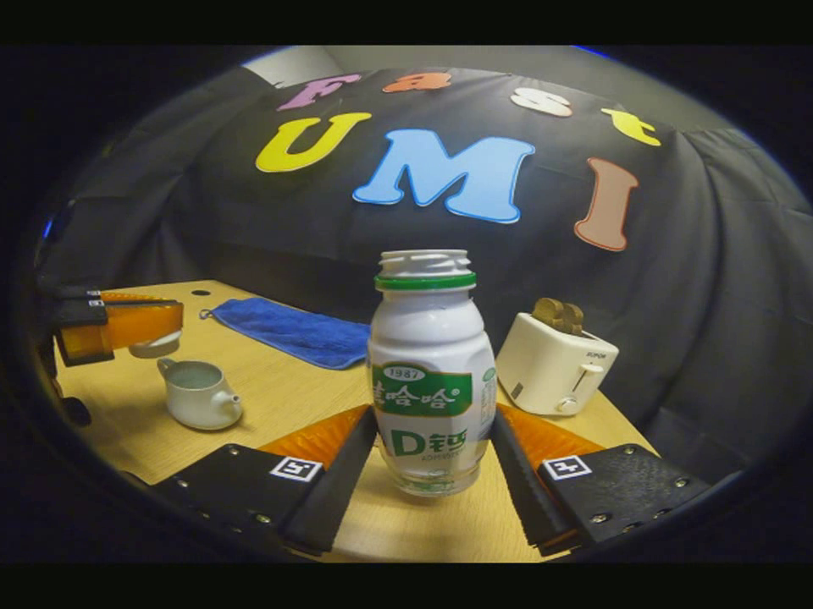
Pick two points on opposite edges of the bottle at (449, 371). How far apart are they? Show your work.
Physical size ≈ 5.4 cm
Edges: (369, 376), (494, 369)
Size in the image = √((494 − 369)² + (376 − 369)²) = 125 px
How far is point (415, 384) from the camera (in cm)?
9.8
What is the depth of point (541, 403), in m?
0.320
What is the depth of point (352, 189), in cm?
47.0
